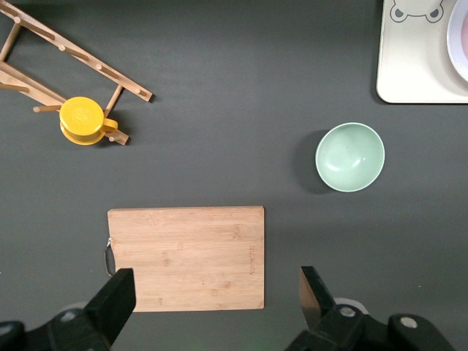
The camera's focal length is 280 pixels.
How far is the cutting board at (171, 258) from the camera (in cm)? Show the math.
Real size ≈ 32.3 cm
Opposite edges: (115, 260), (263, 257)
Apparent size = √((263 - 115)² + (260 - 257)²) = 148 px
Depth = focal length × real size / apparent size = 280 × 32.3 / 148 = 61.1 cm
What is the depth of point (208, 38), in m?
0.550
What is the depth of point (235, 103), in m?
0.573
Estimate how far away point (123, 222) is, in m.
0.598
